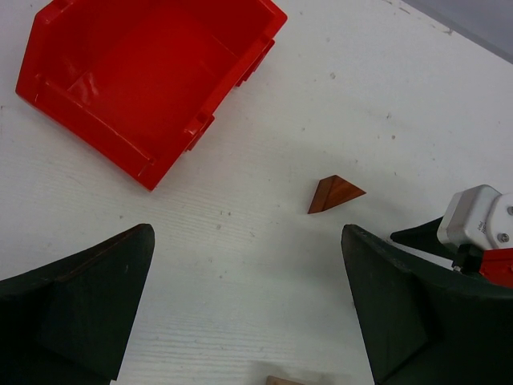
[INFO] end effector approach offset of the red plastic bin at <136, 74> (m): 0.190
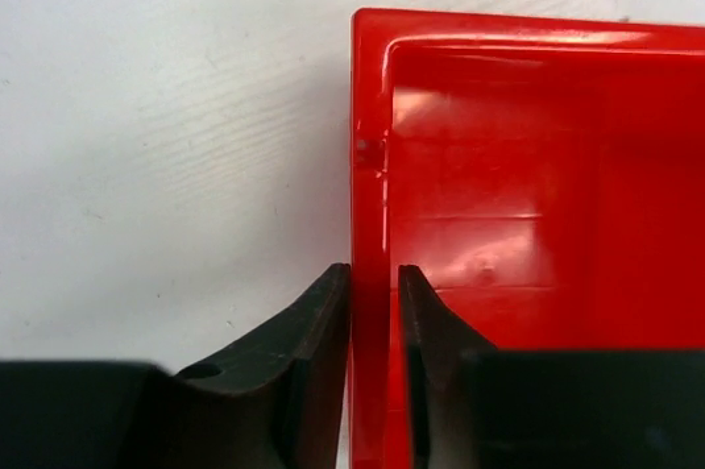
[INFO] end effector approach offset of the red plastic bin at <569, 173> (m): 0.069
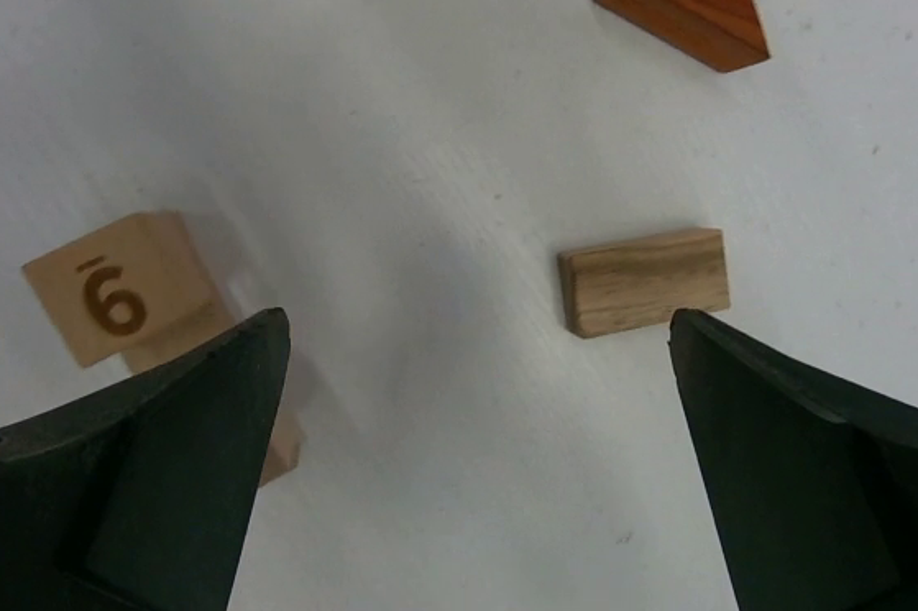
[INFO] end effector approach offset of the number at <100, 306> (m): 0.006
